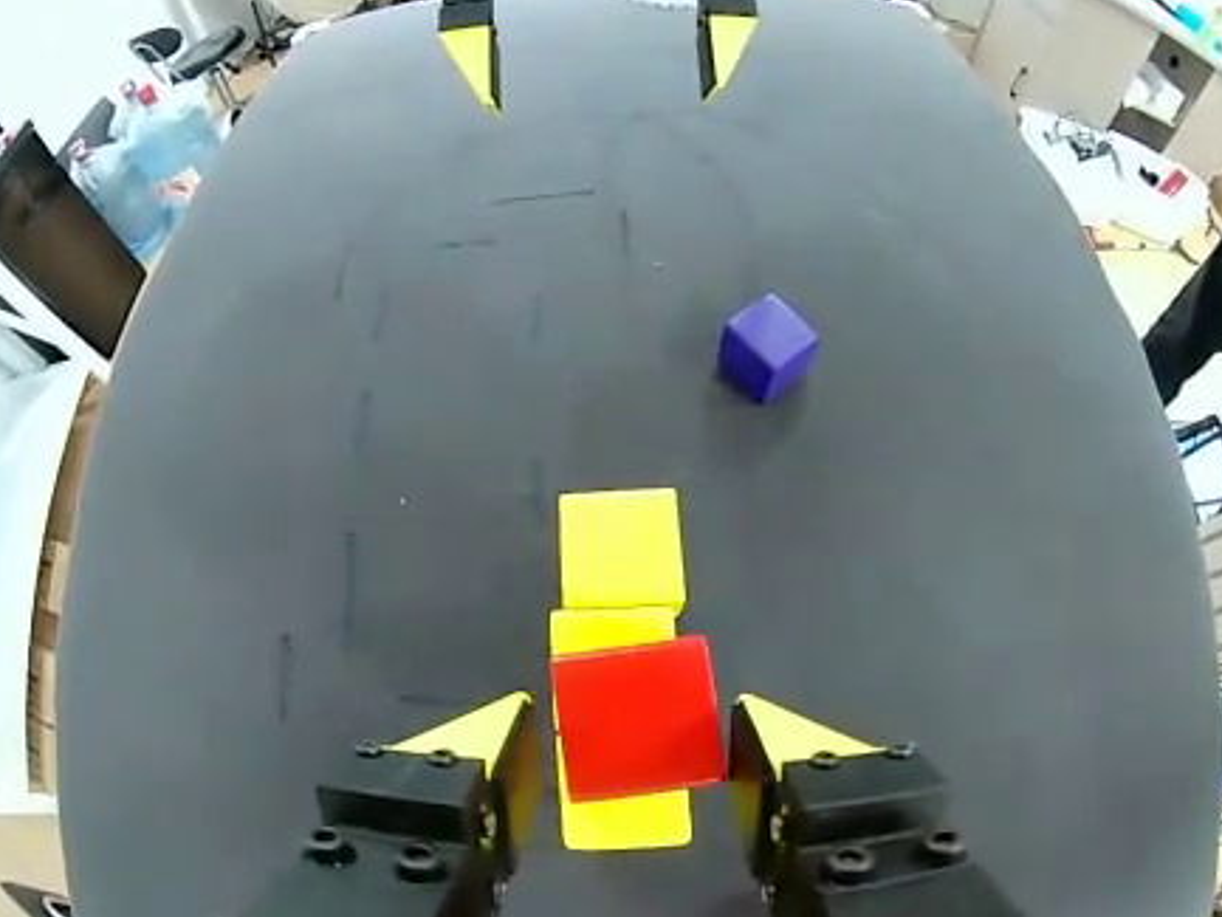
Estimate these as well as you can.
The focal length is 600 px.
how wide would u say the yellow cubes is
A rough figure will do.
0.03 metres

Compute the norm of the vector from the red cube near x=636, y=718 to the yellow cubes near x=622, y=551. A rough figure will do.
0.05 metres

please estimate depth for the red cube
A rough figure will do.
0.11 metres

